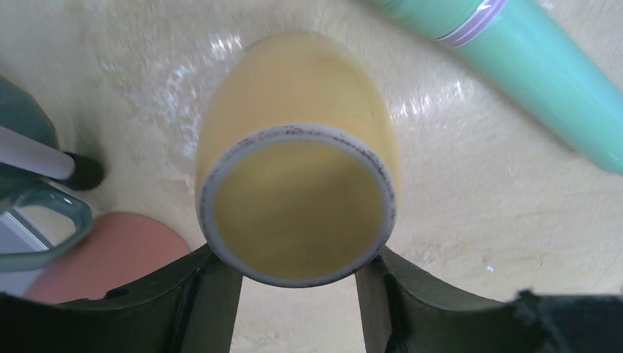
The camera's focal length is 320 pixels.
the yellow mug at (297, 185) from gripper fingertips: 68 mm
